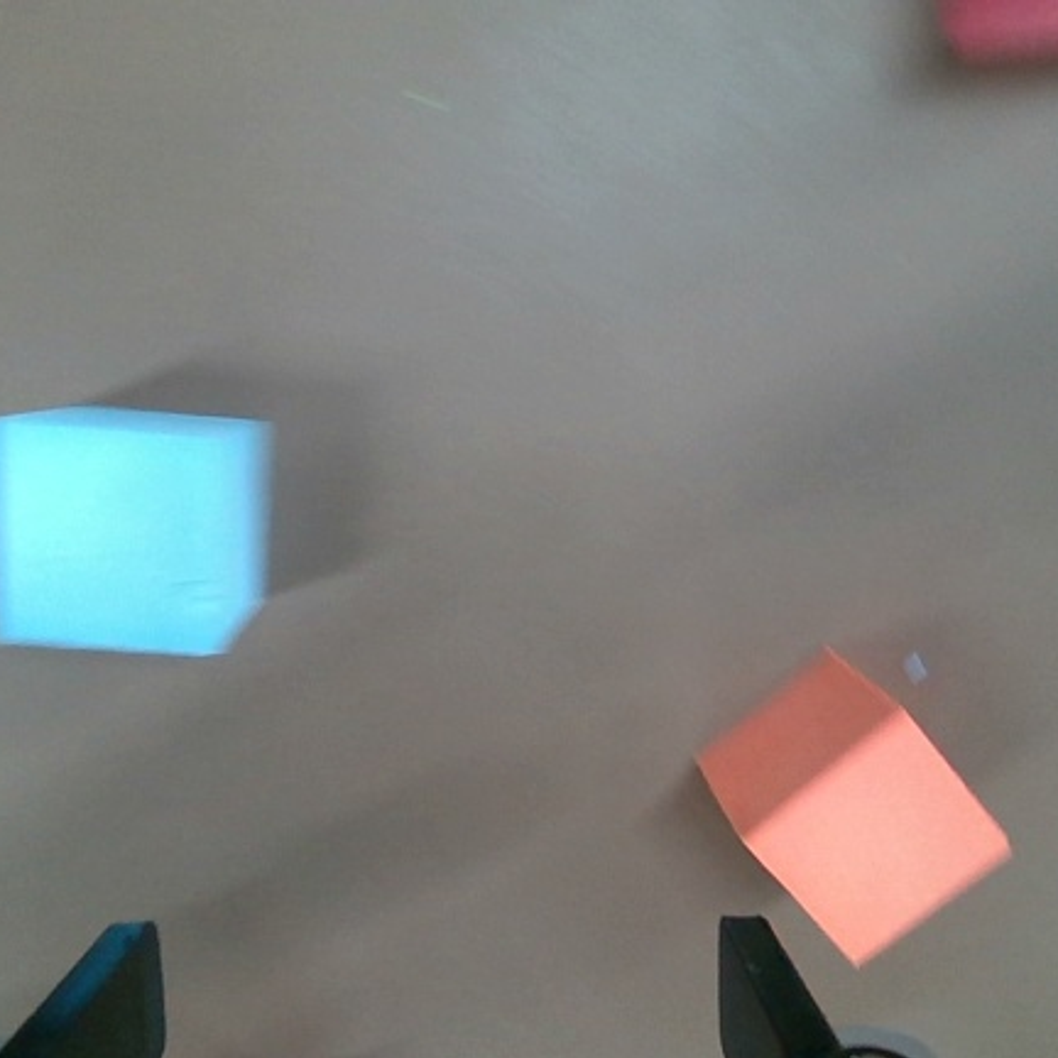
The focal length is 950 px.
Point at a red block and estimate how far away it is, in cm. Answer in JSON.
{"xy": [831, 784], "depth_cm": 28.1}
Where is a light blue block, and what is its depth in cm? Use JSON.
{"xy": [123, 515], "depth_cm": 25.0}
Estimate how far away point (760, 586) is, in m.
0.323
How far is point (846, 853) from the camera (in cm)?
28.6
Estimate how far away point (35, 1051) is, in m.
0.113
